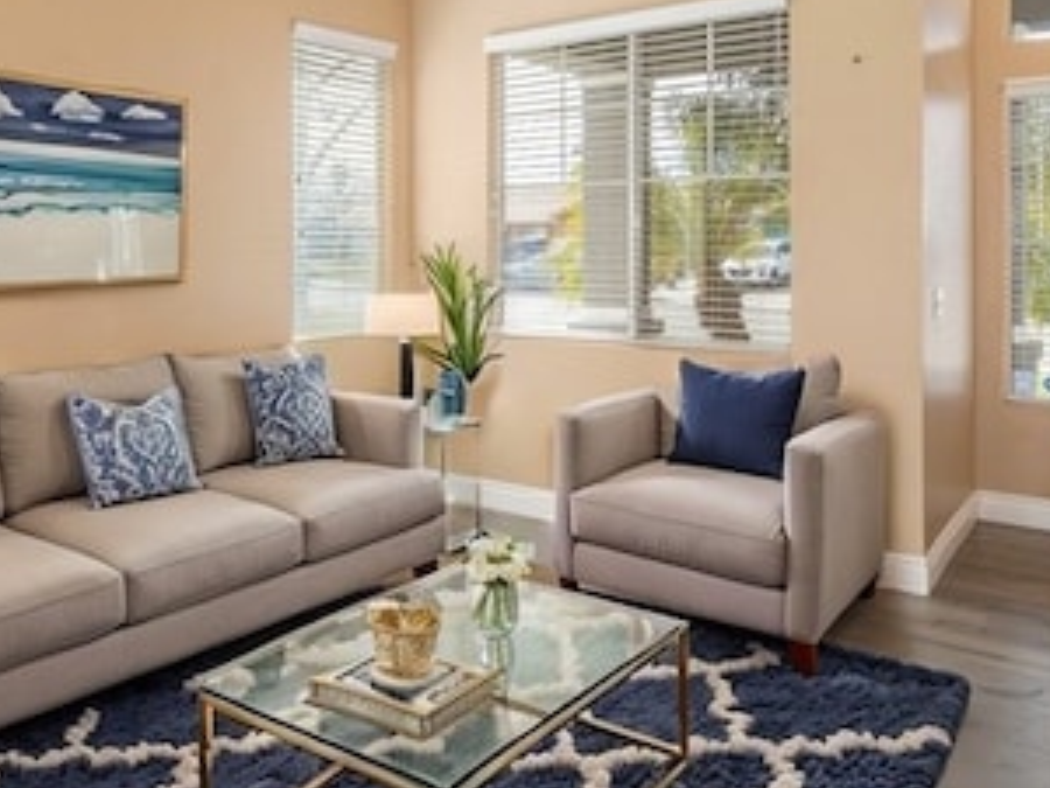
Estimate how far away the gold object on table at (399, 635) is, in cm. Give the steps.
Opposite edges: (403, 599), (403, 683)
Physical span: about 17.4 cm
Span in the image = 683 - 599 = 84 px
Focal length: about 1050 px
Distance = focal length * physical span / span in the image = 1050 * 17.4 / 84 = 217.5 cm
